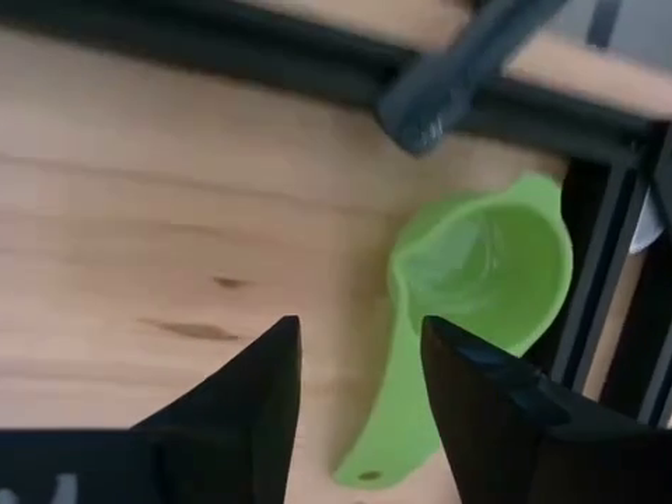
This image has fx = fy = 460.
How far away along the pointing direction is the green cup at pixel (475, 282) from the gripper fingertips?
0.07 m
Sideways move to line up with the green cup at pixel (475, 282), please.
0.05 m to the right
